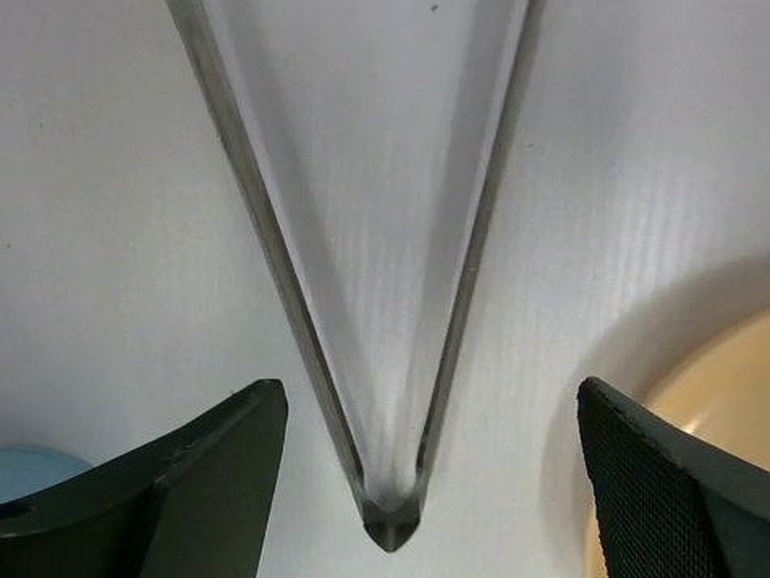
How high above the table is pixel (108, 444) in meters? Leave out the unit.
0.000

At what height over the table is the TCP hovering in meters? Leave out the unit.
0.083

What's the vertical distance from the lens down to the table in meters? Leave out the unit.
0.219

